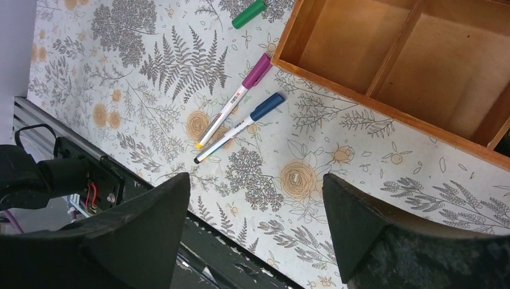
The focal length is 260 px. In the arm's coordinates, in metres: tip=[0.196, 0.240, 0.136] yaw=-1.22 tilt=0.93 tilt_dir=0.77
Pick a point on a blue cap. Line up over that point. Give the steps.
Blue cap: at (267, 107)
Going straight down, the gripper lands at: (319, 157)
Error right in the image ≈ -0.054 m
Error up in the image ≈ 0.052 m
Image right, in the arm's axes = (cos(yaw), sin(yaw)) = (cos(-1.22), sin(-1.22)) = (0.344, -0.939)
Image up, in the arm's axes = (-sin(yaw), cos(yaw)) = (0.939, 0.344)
Move = error right * image right + error up * image up = -0.054 * (0.344, -0.939) + 0.052 * (0.939, 0.344) = (0.030, 0.069) m
New position = tip + move = (0.196, 0.240) + (0.030, 0.069) = (0.226, 0.309) m
Length of the move = sqrt(0.030^2 + 0.069^2) = 0.075 m
Lined up before moving (within 0.02 m)? 0.075 >= 0.02, so no
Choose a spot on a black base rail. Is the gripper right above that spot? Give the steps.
Black base rail: at (207, 248)
Going straight down, the gripper lands at: (319, 157)
Error right in the image ≈ -0.146 m
Error up in the image ≈ -0.129 m
Image right, in the arm's axes = (cos(yaw), sin(yaw)) = (cos(-1.22), sin(-1.22)) = (0.344, -0.939)
Image up, in the arm's axes = (-sin(yaw), cos(yaw)) = (0.939, 0.344)
Move = error right * image right + error up * image up = -0.146 * (0.344, -0.939) + (-0.129) * (0.939, 0.344) = (-0.171, 0.093) m
New position = tip + move = (0.196, 0.240) + (-0.171, 0.093) = (0.025, 0.333) m
Length of the move = sqrt((-0.171)^2 + 0.093^2) = 0.195 m
Lined up (within 0.02 m)? 0.195 >= 0.02, so no
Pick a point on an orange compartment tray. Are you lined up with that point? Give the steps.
Orange compartment tray: at (360, 99)
Going straight down, the gripper lands at: (319, 157)
Error right in the image ≈ 0.044 m
Error up in the image ≈ 0.051 m
Image right, in the arm's axes = (cos(yaw), sin(yaw)) = (cos(-1.22), sin(-1.22)) = (0.344, -0.939)
Image up, in the arm's axes = (-sin(yaw), cos(yaw)) = (0.939, 0.344)
Move = error right * image right + error up * image up = 0.044 * (0.344, -0.939) + 0.051 * (0.939, 0.344) = (0.063, -0.024) m
New position = tip + move = (0.196, 0.240) + (0.063, -0.024) = (0.259, 0.216) m
Length of the move = sqrt(0.063^2 + (-0.024)^2) = 0.067 m
Lined up (within 0.02 m)? 0.067 >= 0.02, so no
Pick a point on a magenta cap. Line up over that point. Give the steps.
Magenta cap: at (257, 71)
Going straight down, the gripper lands at: (319, 157)
Error right in the image ≈ -0.067 m
Error up in the image ≈ 0.091 m
Image right, in the arm's axes = (cos(yaw), sin(yaw)) = (cos(-1.22), sin(-1.22)) = (0.344, -0.939)
Image up, in the arm's axes = (-sin(yaw), cos(yaw)) = (0.939, 0.344)
Move = error right * image right + error up * image up = -0.067 * (0.344, -0.939) + 0.091 * (0.939, 0.344) = (0.062, 0.094) m
New position = tip + move = (0.196, 0.240) + (0.062, 0.094) = (0.258, 0.334) m
Length of the move = sqrt(0.062^2 + 0.094^2) = 0.113 m
Lined up before moving (within 0.02 m)? 0.113 >= 0.02, so no
